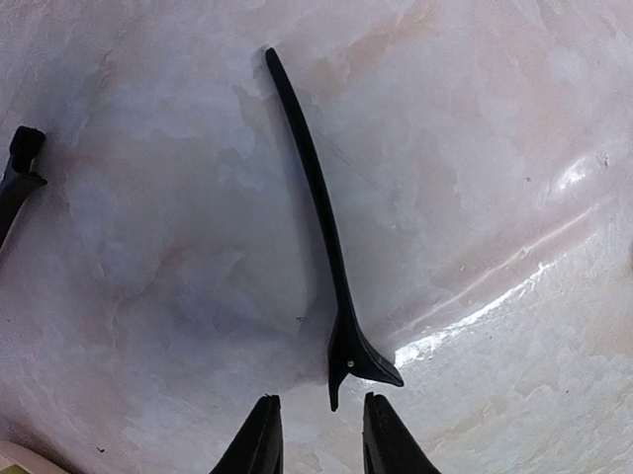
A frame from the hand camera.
I'd like the distance from the camera to the point at [576, 437]. No need to be exact.
=> approx. 123 mm
I'd like the distance from the camera to the point at [87, 79]. No need to be exact.
=> approx. 102 mm
I'd like the distance from the camera to the point at [95, 306]. No need to be exact.
=> approx. 122 mm
I'd like the distance from the camera to the point at [513, 99]. No need to be exact.
=> approx. 95 mm
I'd like the distance from the camera to the point at [381, 280]. No need to be exact.
=> approx. 111 mm
I'd like the distance from the camera to the point at [393, 89]. No need to be exact.
=> approx. 97 mm
Quick one: depth of the point at [136, 229]? No need to be exact.
=> approx. 113 mm
Find the distance between the point at [87, 79] and the point at [95, 306]. No need to be exact.
=> approx. 90 mm
